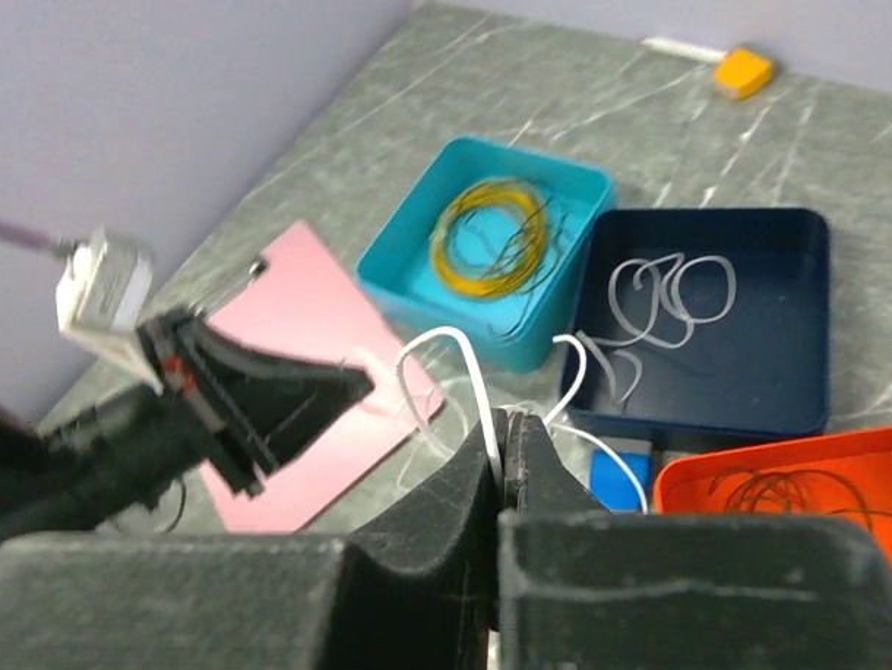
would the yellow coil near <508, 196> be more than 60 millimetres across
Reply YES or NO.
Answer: YES
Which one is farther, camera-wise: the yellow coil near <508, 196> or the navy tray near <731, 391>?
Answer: The yellow coil
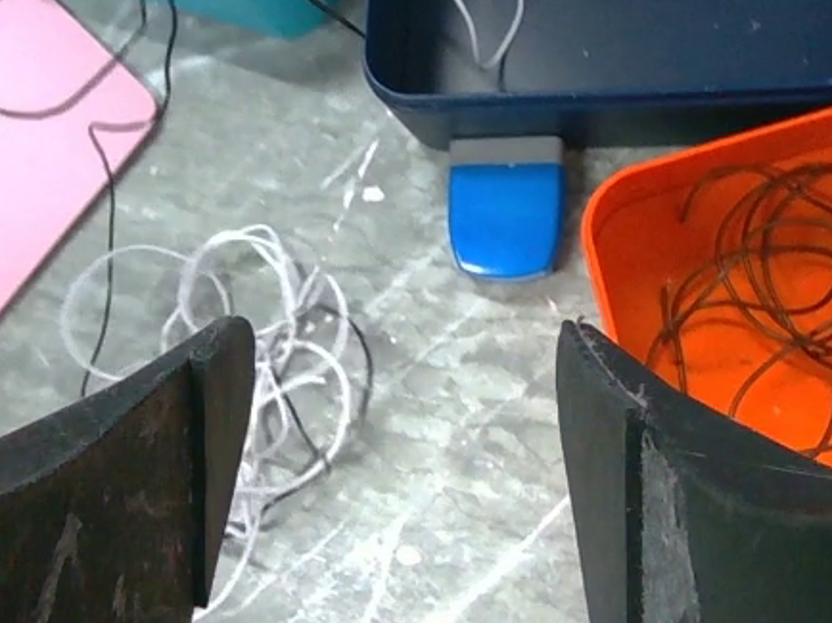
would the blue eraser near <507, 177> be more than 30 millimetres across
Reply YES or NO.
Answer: YES
